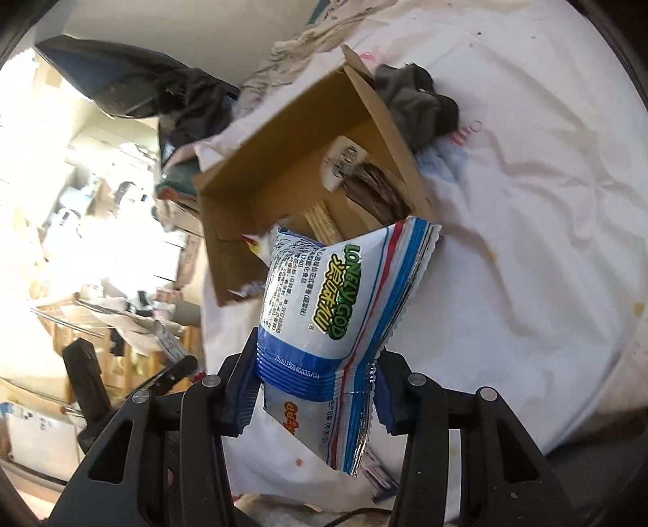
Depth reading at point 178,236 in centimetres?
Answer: 274.4 centimeters
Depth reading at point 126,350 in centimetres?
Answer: 139.5 centimeters
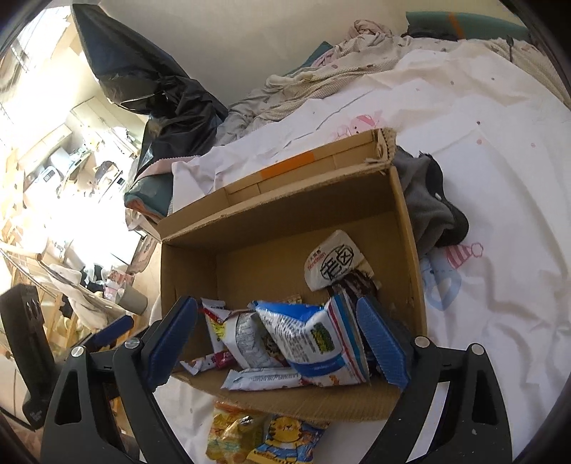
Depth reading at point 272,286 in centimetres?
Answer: 28.0 centimeters
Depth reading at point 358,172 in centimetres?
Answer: 14.7 centimeters
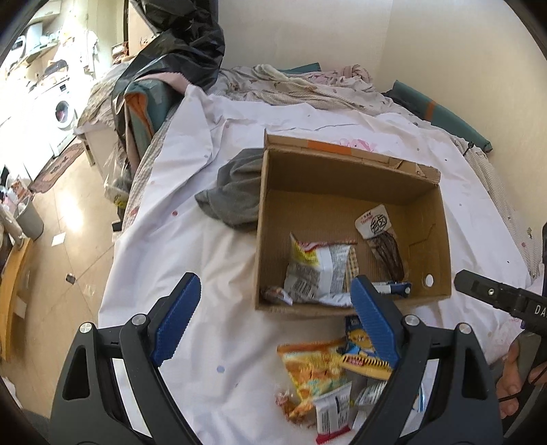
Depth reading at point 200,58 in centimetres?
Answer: 58.3 centimeters
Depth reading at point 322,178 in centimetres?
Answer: 29.6 centimeters
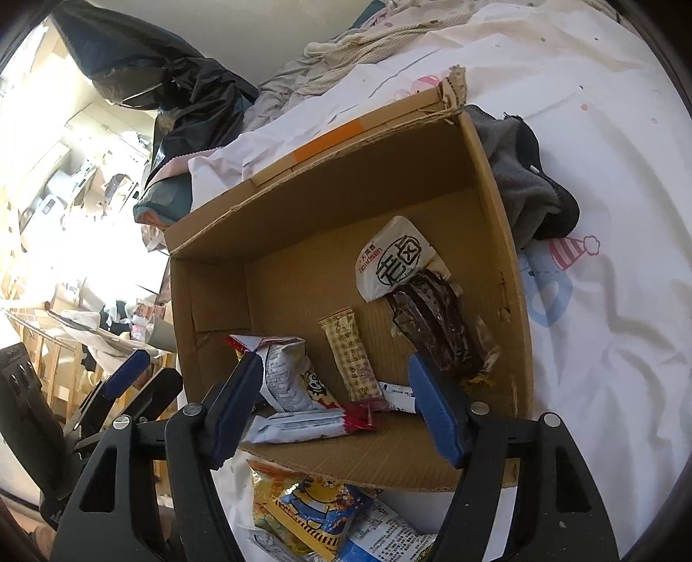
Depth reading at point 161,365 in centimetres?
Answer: 129.5 centimeters
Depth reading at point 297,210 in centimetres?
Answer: 19.4 centimeters
